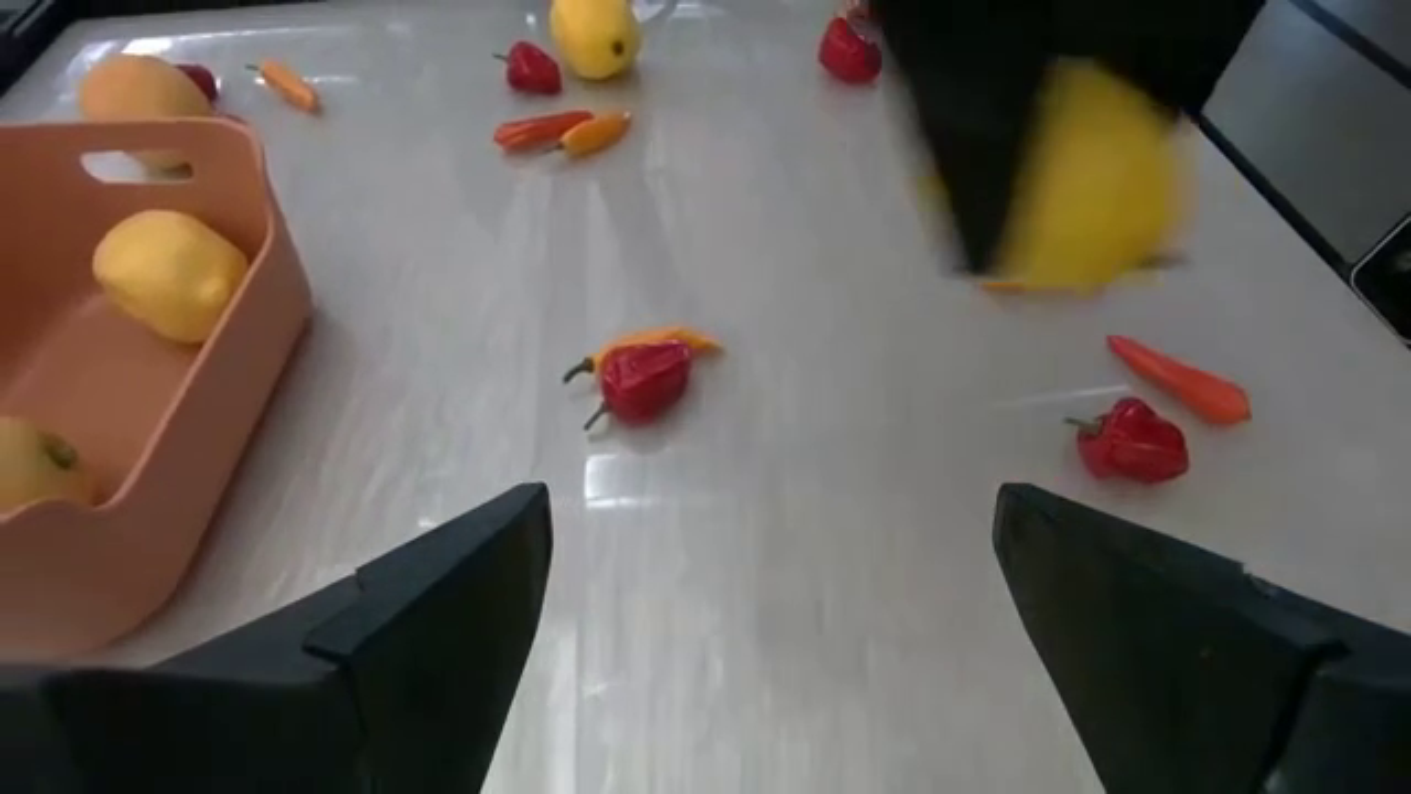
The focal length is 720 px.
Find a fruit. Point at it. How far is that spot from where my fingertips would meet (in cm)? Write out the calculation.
Where the fingertips would meet: pixel (777, 528), depth ≈ 11.0 cm
Fruit: pixel (168, 267), depth ≈ 28.2 cm
Ahead = object depth - fingertip depth = 28.2 - 11.0 = 17.2 cm
Right of the fingertips ≈ -22.6 cm
Down from the fingertips ≈ -7.3 cm
Distance = √(ahead² + right² + down²) = √(17.2² + (-22.6)² + (-7.3)²) = 29.3 cm
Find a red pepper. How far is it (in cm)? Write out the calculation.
Location: (1129, 440)
Opposite edges: (1086, 463), (1176, 427)
Size in the image = √((1176 - 1086)² + (463 - 427)²) = 97 px
Real size ≈ 3.1 cm
Distance from the camera = focal length · real size / size in the image = 720 · 3.1 / 97 = 23.0 cm
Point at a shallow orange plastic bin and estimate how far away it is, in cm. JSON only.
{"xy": [80, 585], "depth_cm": 20.7}
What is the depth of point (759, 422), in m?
0.281
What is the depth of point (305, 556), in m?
0.254
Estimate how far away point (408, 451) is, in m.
0.280
